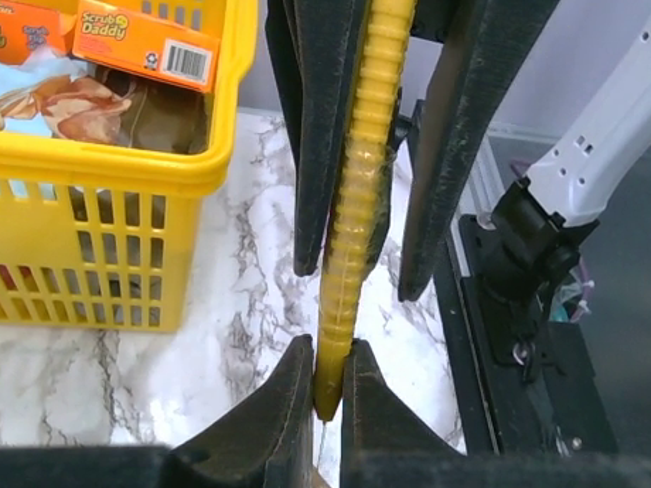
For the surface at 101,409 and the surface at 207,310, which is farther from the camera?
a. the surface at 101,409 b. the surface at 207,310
b. the surface at 207,310
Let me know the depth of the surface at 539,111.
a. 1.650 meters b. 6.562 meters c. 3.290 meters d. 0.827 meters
d. 0.827 meters
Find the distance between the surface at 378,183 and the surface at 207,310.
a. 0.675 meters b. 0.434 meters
b. 0.434 meters
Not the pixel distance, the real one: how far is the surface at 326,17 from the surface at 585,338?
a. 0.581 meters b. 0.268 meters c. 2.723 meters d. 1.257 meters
a. 0.581 meters
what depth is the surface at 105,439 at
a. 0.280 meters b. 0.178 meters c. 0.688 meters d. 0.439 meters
d. 0.439 meters
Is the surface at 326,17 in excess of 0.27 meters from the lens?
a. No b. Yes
a. No
